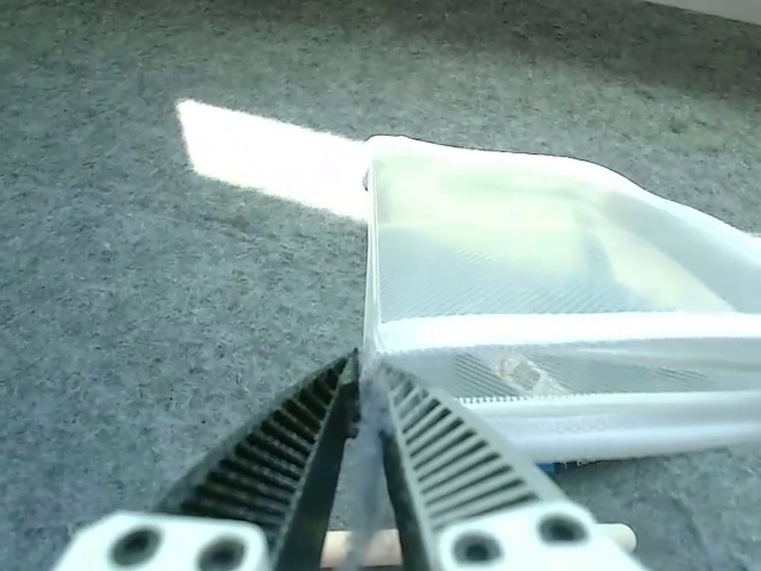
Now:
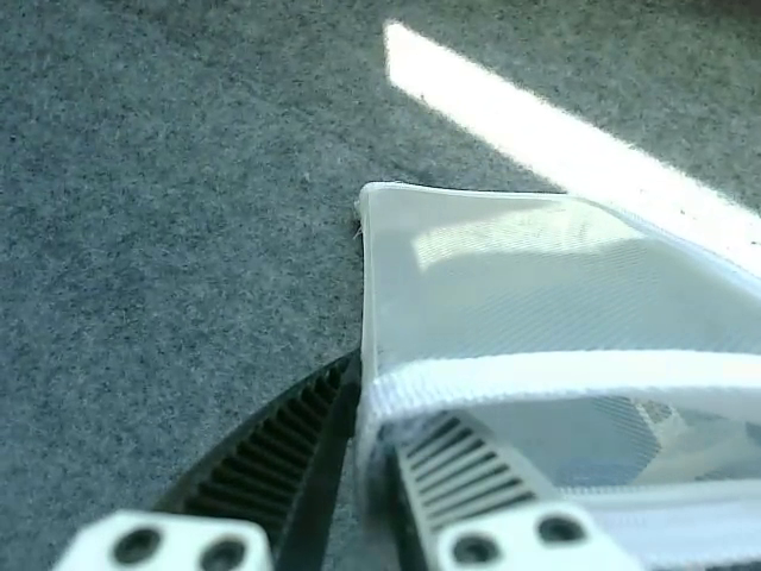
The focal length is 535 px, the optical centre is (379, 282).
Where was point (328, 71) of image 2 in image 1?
[122, 150]
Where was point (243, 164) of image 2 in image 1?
[31, 250]
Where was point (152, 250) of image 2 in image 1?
out of view
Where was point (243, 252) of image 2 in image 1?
[37, 339]
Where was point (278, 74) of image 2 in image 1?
[67, 161]
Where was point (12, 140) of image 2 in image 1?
out of view
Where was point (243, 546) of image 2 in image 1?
on the gripper
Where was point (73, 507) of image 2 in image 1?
out of view
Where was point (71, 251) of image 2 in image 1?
out of view
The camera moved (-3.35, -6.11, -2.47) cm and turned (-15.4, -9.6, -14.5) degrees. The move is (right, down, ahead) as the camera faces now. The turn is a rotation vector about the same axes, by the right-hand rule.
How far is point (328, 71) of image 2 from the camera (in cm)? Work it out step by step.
Match in image 1: (122, 150)
Lens distortion: small
Without the rotation = (122, 150) rotated by (15.4, 9.6, 14.5) degrees = (262, -58)
Disparity in y = -58 - 71 = -129 px
Pixels from centre = -58 - 282 = -340 px
Depth = (focal length * move down - pixels from centre * move ahead) / disparity = (535 * (-6.11) - (-340) * (-2.47)) / (-129) = (-3268.85 - 839.8) / (-129) = -4108.65 / (-129) = 31.8 cm
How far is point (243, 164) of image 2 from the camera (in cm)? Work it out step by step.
Match in image 1: (31, 250)
Lens distortion: small
Without the rotation = (31, 250) rotated by (15.4, 9.6, 14.5) degrees = (163, 34)
Disparity in y = 34 - 164 = -130 px
Pixels from centre = 34 - 282 = -248 px
Depth = (focal length * move down - pixels from centre * move ahead) / disparity = (535 * (-6.11) - (-248) * (-2.47)) / (-130) = (-3268.85 - 612.56) / (-130) = -3881.41 / (-130) = 29.9 cm
